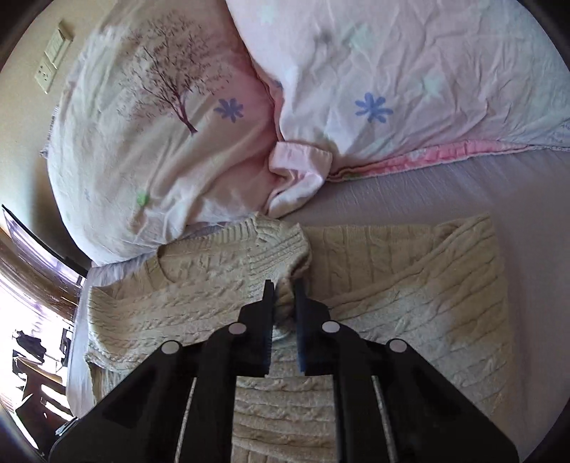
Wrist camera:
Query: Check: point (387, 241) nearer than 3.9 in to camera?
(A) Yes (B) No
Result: (B) No
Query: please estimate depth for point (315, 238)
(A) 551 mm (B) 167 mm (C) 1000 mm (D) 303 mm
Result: (B) 167 mm
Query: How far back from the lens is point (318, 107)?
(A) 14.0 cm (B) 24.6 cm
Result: (A) 14.0 cm
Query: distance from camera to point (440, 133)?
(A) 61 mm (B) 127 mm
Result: (B) 127 mm
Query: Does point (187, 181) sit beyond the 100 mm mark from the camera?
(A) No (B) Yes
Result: (B) Yes
